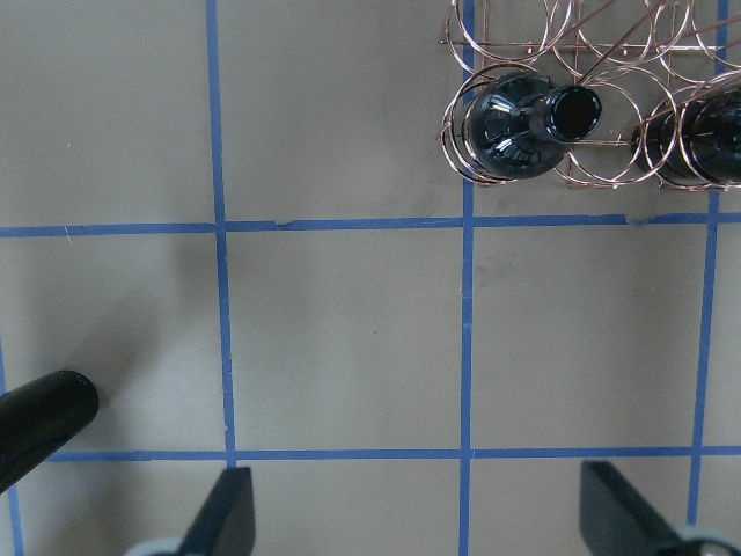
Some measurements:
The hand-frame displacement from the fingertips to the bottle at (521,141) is 83 mm right, 124 mm up and 201 mm forward.
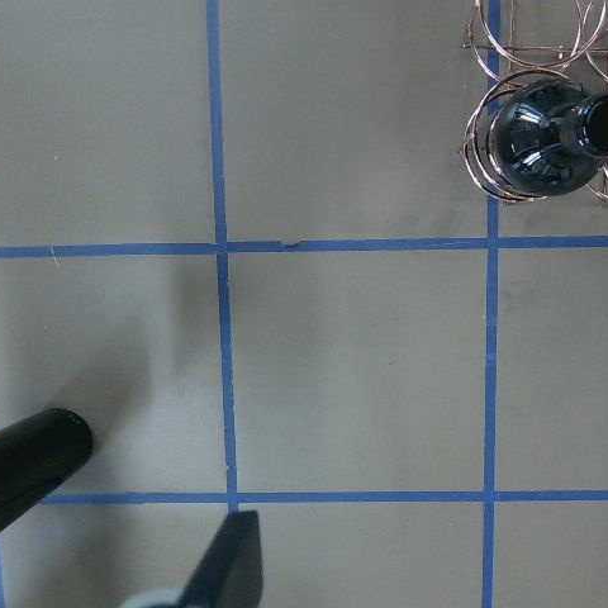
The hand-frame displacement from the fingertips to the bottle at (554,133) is 79 mm right, 134 mm up and 186 mm forward.
